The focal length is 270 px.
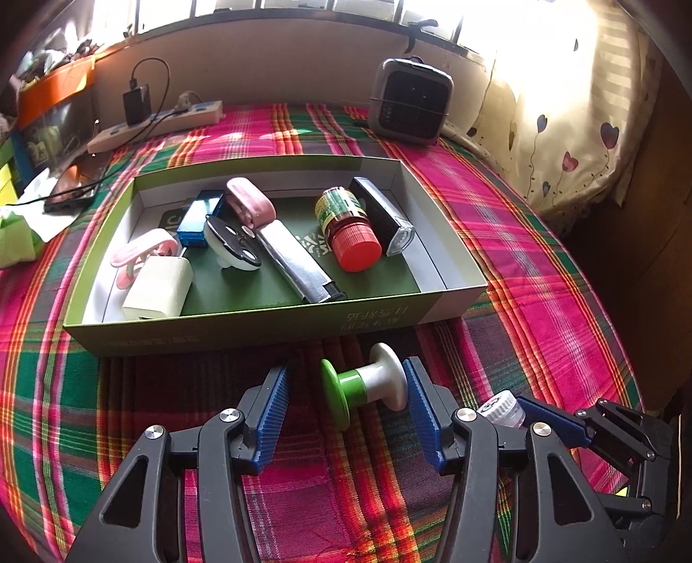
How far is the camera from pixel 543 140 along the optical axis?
0.382 meters

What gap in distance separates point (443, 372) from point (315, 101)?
54.7 centimetres

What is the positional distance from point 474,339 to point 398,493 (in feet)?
0.354

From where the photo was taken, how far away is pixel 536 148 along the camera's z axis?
399 millimetres

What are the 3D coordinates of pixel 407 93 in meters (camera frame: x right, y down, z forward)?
(0.089, -0.285, 0.293)

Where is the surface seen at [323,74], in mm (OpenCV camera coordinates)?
(-44, -441, 399)

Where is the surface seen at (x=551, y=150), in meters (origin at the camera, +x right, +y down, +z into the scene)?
(0.448, -0.313, 0.383)

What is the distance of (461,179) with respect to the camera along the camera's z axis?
0.318 metres

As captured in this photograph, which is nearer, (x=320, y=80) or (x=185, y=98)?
(x=185, y=98)

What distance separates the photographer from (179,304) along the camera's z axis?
0.126 metres

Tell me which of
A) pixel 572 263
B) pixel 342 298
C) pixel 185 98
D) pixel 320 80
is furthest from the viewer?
pixel 320 80

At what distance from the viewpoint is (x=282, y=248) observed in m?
0.161

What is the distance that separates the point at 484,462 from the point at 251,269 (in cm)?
14.7

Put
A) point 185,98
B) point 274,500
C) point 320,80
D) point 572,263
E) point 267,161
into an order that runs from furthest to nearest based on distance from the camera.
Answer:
point 320,80 > point 185,98 > point 572,263 > point 267,161 > point 274,500

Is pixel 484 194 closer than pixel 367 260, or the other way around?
pixel 367 260

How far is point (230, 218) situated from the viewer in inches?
7.31

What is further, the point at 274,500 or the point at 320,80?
the point at 320,80

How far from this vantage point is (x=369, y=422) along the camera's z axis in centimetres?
12.1

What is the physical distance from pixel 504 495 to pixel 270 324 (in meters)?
0.162

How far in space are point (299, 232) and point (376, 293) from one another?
0.072 meters

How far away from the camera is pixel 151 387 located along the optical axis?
107 millimetres

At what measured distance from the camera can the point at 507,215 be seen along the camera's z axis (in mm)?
285
